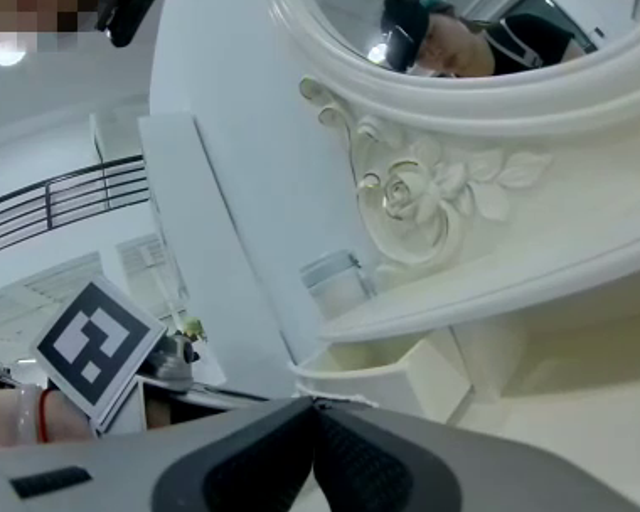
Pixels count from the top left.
Question: Depth to the spot at [485, 118], please. Measure in m.
Answer: 0.180m.

Question: Answer this for the image: the spot at [192, 320] closer to the camera than the spot at [406, 329]?
Answer: No.

Question: please estimate depth for the spot at [147, 394]
Measure in m.
Answer: 0.107m.

Question: distance camera the spot at [189, 426]
Measure in m.
Answer: 0.068m.

Question: Any idea how far the spot at [189, 426] is from the spot at [147, 394]? Measure in m.
Answer: 0.064m.

Question: Distance between the spot at [347, 336] and the spot at [192, 320] please
Measure in m.
Answer: 0.977m.

